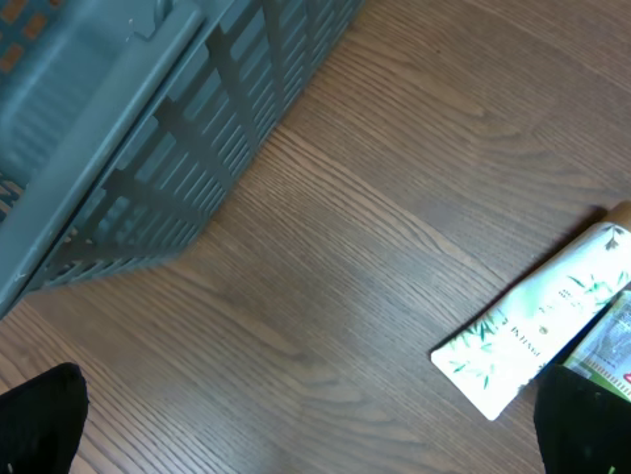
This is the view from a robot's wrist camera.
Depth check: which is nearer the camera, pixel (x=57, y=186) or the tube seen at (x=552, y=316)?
pixel (x=57, y=186)
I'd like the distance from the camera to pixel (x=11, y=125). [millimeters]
394 millimeters
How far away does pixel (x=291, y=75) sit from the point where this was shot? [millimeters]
311 millimeters
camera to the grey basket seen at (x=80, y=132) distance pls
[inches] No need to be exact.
5 inches
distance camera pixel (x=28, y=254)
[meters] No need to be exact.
0.13 meters
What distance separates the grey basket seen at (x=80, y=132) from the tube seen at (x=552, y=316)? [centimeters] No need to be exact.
36 centimeters
